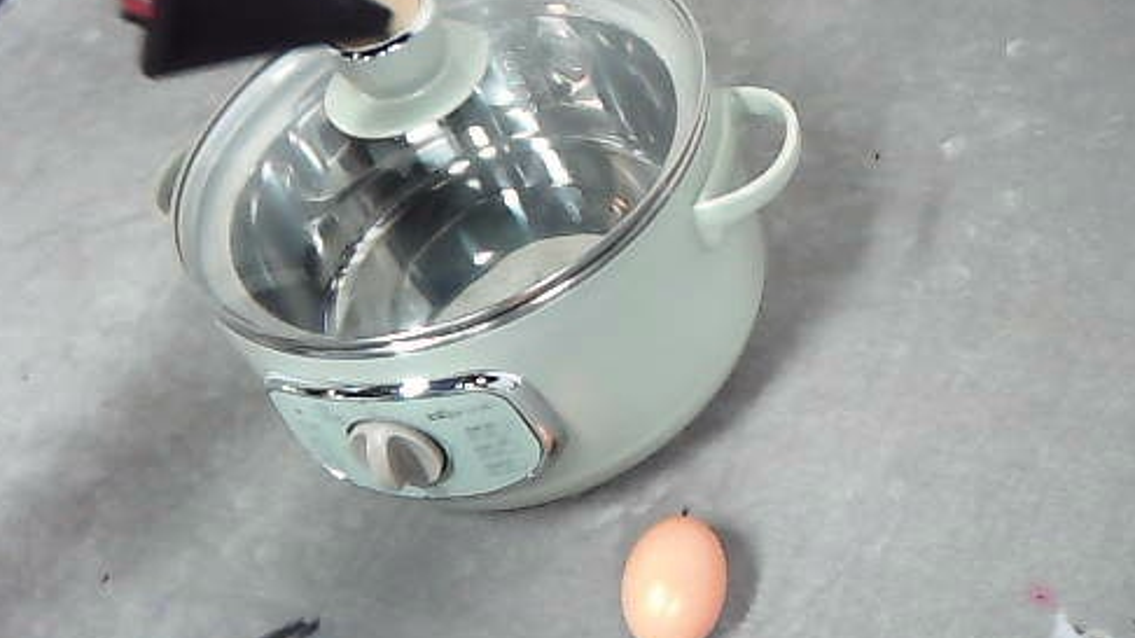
Input: Which has the narrower real-world width, the egg or the lid?
(a) the egg (b) the lid
Output: a
Input: Hey, quick question: would the pot at <468, 232> be too wide for the gripper if the fingers open to 0.1 m?
(a) No (b) Yes
Output: b
Input: In this photo, with respect to the lid, does the egg appear left or right?
(a) right (b) left
Output: a
Input: If someone slid the lid over to the egg, would it travel up or down in the frame?
(a) down (b) up
Output: a
Input: With respect to the pot at <468, 232>, is the egg on the right or the left as seen in the photo?
(a) right (b) left
Output: a
